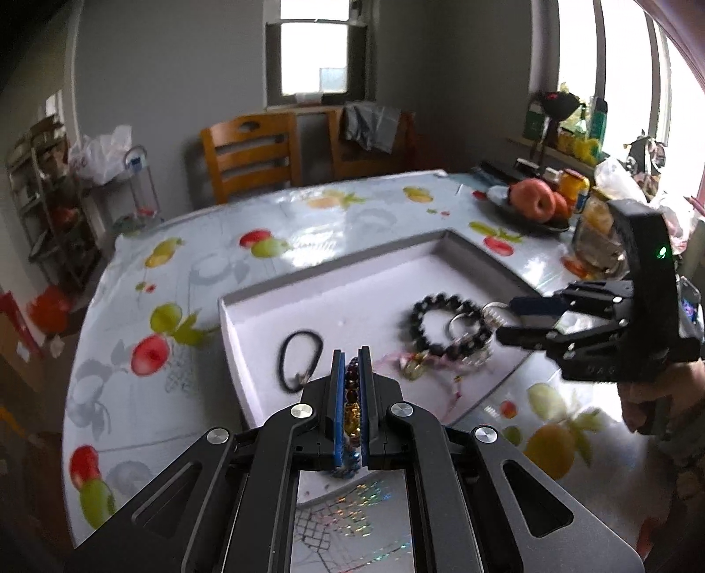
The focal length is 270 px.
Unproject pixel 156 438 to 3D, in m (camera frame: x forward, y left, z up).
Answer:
(0.157, 0.164, -0.122)

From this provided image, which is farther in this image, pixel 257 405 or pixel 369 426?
pixel 257 405

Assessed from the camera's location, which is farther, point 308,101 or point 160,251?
point 308,101

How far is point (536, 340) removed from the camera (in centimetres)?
16.3

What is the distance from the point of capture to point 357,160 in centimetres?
112.5

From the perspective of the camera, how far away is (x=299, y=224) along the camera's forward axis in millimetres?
421

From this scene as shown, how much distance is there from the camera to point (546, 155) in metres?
0.737

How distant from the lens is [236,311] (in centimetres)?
24.7

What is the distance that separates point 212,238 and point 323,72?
46.82 inches

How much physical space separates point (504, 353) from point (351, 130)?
1068mm

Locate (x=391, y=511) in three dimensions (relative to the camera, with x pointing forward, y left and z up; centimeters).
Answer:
(13.5, -2.5, -14.6)

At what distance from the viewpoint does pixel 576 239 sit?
350 mm

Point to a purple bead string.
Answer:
(351, 397)

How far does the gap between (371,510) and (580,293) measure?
24.3 centimetres

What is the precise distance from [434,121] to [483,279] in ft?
4.321

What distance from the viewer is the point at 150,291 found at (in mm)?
292

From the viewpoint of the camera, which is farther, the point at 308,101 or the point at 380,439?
the point at 308,101

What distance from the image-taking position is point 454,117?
1.094 metres
